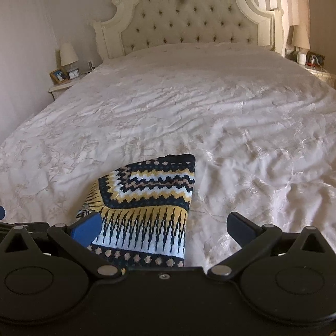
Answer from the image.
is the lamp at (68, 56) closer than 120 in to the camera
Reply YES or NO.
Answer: YES
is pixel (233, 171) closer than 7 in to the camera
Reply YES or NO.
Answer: NO
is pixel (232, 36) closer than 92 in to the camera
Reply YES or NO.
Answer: YES
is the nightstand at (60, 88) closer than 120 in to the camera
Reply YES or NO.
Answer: YES
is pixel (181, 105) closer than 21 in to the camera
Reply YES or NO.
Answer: NO
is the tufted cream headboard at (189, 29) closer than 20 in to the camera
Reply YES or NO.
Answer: NO
